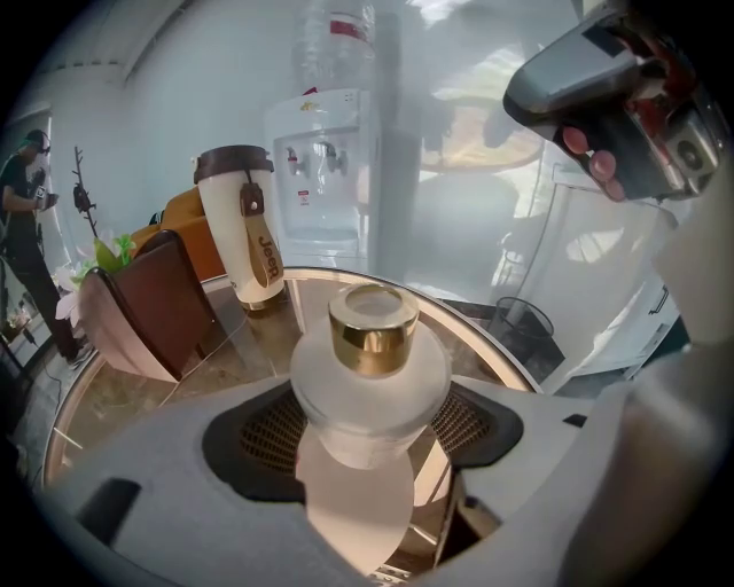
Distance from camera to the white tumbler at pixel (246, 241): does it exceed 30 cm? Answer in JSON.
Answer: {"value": false}
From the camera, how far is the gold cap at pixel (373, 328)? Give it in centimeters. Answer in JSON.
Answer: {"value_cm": 5.7}
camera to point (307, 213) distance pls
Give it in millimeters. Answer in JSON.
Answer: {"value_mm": 482}
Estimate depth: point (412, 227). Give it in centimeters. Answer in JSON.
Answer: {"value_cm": 70.6}
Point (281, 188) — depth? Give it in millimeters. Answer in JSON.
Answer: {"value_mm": 429}
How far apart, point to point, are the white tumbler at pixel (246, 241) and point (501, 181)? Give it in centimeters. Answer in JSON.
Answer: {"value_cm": 84.6}
